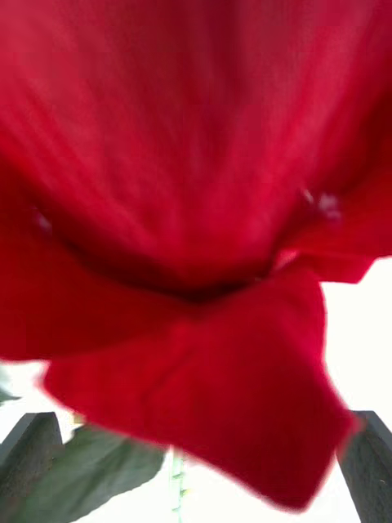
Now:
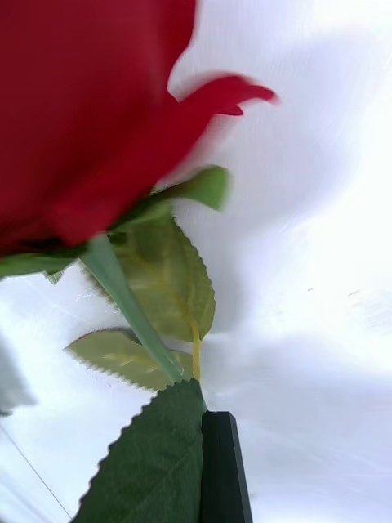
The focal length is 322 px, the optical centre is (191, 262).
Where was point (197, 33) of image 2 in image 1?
out of view
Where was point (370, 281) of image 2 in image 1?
out of view
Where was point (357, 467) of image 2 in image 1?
out of view
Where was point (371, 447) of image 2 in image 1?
out of view
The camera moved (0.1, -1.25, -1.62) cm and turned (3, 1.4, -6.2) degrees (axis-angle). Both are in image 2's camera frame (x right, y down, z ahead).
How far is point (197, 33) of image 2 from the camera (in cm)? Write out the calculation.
In image 1: out of view, so can't triangulate
Depth by eye ~ 8.4 cm
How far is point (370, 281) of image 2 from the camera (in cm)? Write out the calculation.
In image 1: out of view, so can't triangulate
Depth by eye ~ 9.7 cm
